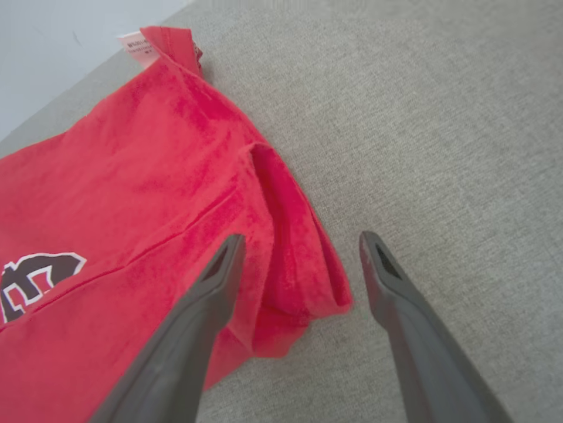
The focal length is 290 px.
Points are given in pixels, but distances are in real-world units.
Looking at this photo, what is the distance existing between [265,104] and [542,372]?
7.52 inches

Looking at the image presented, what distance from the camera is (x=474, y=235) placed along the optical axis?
0.113 m

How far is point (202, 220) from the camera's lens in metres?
0.165

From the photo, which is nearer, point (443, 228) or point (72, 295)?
point (443, 228)

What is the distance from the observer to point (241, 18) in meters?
0.255

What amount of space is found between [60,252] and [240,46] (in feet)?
0.631

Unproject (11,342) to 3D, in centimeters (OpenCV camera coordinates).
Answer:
(-16.3, 7.9, 17.5)

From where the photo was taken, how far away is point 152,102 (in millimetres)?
221

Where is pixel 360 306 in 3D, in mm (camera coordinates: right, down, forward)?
(34, 42, 120)

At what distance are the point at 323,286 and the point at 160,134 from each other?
0.159m

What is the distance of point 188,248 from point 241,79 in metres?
0.123

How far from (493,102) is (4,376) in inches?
12.24

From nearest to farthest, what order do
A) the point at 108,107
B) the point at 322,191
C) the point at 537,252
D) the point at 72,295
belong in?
the point at 537,252
the point at 322,191
the point at 72,295
the point at 108,107

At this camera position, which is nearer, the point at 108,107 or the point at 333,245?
the point at 333,245

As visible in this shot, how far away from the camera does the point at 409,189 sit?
0.429 feet

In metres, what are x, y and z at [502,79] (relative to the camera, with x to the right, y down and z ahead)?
(0.112, -0.068, 0.137)

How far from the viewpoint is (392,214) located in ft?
0.425

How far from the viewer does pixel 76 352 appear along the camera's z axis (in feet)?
0.527

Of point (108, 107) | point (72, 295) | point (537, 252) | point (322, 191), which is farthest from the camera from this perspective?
point (108, 107)

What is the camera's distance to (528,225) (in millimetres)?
107

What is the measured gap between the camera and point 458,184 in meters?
0.123

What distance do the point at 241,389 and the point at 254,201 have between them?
89 mm

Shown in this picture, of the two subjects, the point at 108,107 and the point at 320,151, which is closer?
the point at 320,151
